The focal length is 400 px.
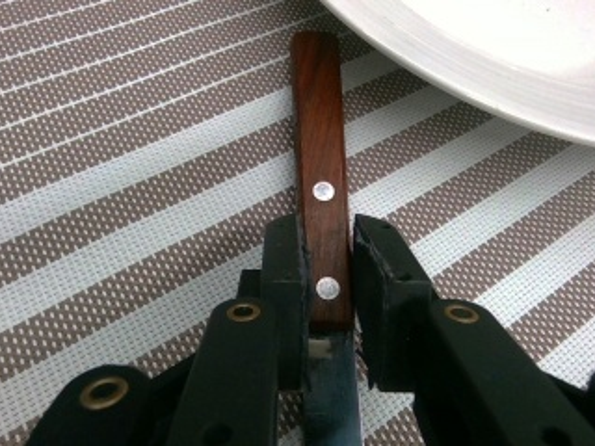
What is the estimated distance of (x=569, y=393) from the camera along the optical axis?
0.061m

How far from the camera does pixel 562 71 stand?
14.6cm

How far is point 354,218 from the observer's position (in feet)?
0.318

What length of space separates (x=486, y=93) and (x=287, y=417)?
0.297 feet

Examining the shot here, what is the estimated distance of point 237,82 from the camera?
0.136 metres

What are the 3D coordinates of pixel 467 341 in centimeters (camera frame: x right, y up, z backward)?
(2.6, -1.8, -6.2)

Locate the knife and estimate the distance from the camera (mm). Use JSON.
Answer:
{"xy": [320, 186], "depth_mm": 99}

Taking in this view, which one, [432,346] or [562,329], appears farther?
[562,329]

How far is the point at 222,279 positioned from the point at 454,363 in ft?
0.219

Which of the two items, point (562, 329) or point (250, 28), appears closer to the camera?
point (562, 329)

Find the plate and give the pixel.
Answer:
(549,75)

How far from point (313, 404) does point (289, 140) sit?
0.080m

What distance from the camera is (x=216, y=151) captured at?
0.409 feet

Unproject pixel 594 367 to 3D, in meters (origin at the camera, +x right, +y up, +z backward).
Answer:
(0.082, -0.040, -0.112)

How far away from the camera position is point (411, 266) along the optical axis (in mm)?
76

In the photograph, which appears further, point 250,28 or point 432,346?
point 250,28

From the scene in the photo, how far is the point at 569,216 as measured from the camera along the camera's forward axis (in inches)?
5.15

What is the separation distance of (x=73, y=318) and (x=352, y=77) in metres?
0.116

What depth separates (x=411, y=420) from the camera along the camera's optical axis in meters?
0.100
